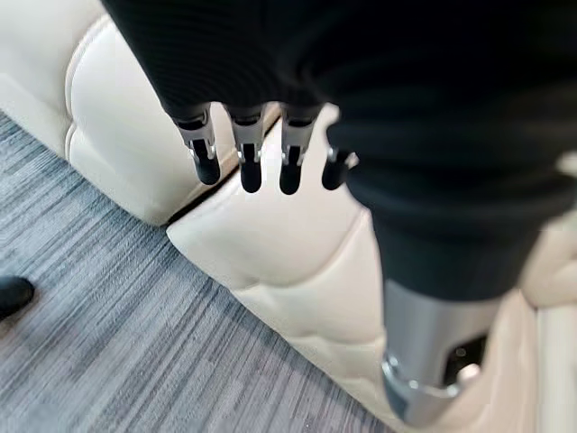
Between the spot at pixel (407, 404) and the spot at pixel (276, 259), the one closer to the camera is the spot at pixel (407, 404).
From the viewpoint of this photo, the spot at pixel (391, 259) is 6.2 cm away.
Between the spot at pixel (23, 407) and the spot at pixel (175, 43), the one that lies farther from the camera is the spot at pixel (23, 407).
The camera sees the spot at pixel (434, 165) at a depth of 4.9 cm.
